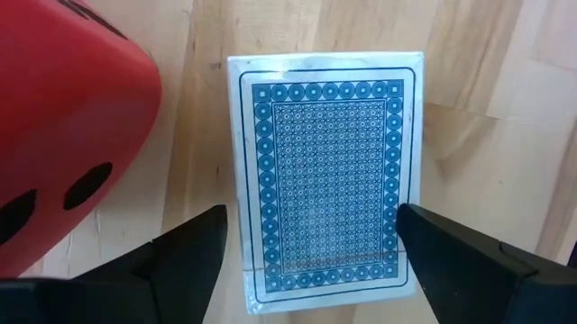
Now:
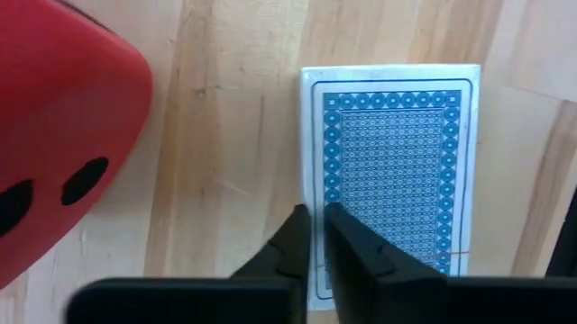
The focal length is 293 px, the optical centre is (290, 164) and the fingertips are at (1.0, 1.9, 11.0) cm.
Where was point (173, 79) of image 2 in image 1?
[188, 53]
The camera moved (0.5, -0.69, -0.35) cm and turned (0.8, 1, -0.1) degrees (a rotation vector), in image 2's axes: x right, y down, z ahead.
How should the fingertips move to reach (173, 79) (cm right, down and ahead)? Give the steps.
Same point in image 1: (188, 53)
Lens distortion: small
Corrected for the turn = (188, 53) rotated by (-0.8, -1, 0.1) degrees = (183, 57)
Shift in y = 57 - 79 = -22 px
Pixels from centre = 57 - 164 = -107 px
Depth = (focal length * move down - pixels from centre * move ahead) / shift = (293 * (-0.69) - (-107) * (-0.35)) / (-22) = (-202.17 - 37.45) / (-22) = -239.62 / (-22) = 10.9 cm
Right of the camera = (x - centre x) * depth / focal length = (173 - 290) * 10.9 / 293 = -4.4 cm
Down from the camera = (y - centre y) * depth / focal length = (79 - 164) * 10.9 / 293 = -3.2 cm
Offset = (right, down, depth) - fingertips = (-4.4, -3.2, 10.9) - (1.0, 1.9, 11.0) = (-5.4, -5.1, -0.1) cm
If I closed now, would that point be between the fingertips? no
